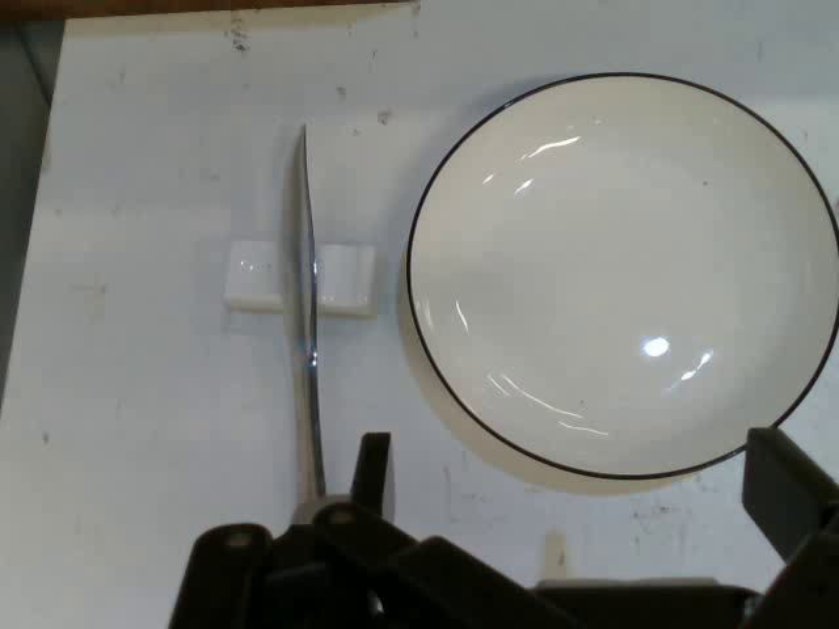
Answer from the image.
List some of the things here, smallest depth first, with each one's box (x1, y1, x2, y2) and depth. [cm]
1. white plate: [408, 73, 839, 478], 36.9 cm
2. silver knife: [281, 127, 326, 503], 39.6 cm

